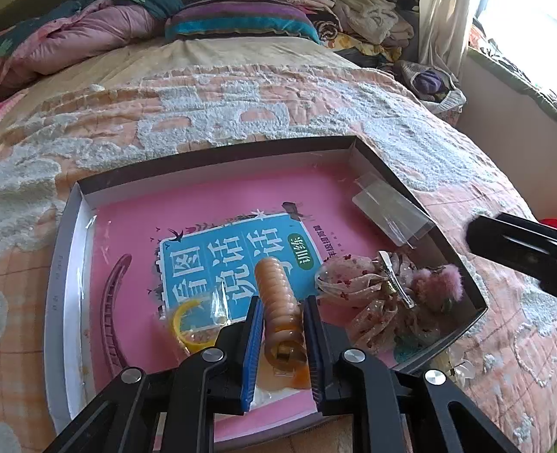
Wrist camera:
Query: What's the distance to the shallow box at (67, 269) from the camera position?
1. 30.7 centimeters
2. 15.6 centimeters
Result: 2
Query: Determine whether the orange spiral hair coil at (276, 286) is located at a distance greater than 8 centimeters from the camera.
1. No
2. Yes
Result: 2
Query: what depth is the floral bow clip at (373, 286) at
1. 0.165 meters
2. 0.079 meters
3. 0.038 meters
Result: 1
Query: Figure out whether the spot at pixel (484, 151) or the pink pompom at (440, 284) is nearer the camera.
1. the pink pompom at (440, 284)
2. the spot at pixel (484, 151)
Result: 1
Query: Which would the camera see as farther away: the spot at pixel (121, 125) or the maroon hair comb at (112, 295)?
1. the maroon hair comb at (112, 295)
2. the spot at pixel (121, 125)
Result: 2
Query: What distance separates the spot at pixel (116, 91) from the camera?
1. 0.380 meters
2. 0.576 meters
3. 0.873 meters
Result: 1
